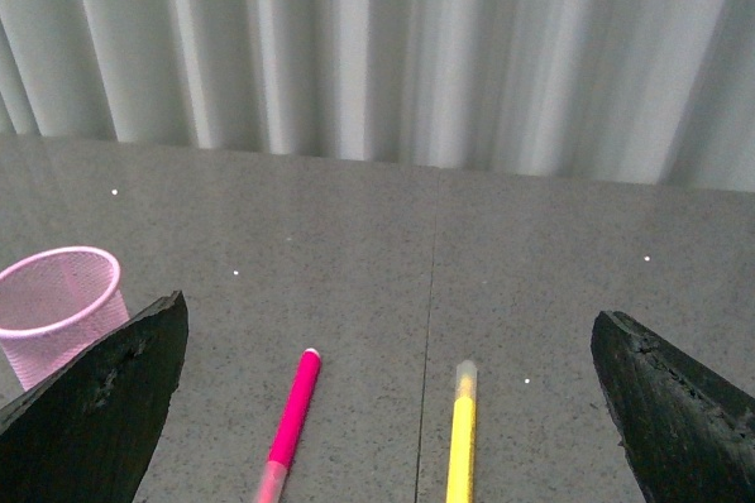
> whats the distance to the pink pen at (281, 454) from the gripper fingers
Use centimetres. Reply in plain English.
Right now, the pink pen at (281, 454) is 26.8 centimetres from the gripper tips.
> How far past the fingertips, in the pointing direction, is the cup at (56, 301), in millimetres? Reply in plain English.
The gripper's remaining advance to be level with the cup at (56, 301) is 215 millimetres.
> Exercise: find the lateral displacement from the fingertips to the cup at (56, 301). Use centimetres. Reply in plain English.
To line the gripper up with the cup at (56, 301), it needs to move 23.2 centimetres left.
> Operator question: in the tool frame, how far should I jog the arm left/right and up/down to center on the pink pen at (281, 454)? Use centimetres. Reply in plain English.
To line the gripper up with the pink pen at (281, 454) in its own frame, it should move 5.3 centimetres left and 23.2 centimetres down.
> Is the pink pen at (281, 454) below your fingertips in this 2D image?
Yes.
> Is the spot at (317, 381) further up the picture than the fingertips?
No.
